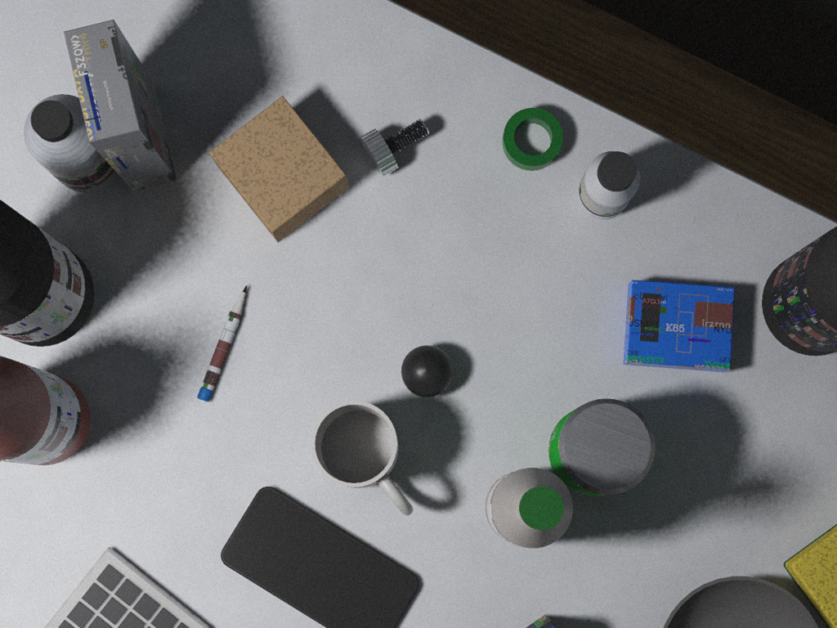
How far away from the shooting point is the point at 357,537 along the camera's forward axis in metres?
1.36

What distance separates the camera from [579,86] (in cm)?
230.3

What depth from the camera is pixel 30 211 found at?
1.39 metres

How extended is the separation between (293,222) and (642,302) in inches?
11.60

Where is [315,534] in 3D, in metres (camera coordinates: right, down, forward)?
(-0.085, 0.181, 1.354)

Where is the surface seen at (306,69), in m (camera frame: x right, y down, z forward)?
(-0.095, -0.209, 1.407)

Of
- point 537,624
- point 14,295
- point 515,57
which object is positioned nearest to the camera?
point 14,295

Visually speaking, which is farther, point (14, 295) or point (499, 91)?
point (499, 91)

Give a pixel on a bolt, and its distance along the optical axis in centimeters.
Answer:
[391, 145], 137.4 centimeters

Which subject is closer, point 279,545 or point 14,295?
point 14,295

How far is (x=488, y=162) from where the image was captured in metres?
1.40

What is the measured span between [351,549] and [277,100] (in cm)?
37.2

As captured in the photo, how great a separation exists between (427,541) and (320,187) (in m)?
0.30

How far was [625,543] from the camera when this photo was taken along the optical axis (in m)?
1.36

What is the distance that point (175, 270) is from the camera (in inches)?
54.62

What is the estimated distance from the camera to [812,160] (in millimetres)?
2291

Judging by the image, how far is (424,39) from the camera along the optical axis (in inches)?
55.53

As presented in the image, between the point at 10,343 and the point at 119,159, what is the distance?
0.21 m
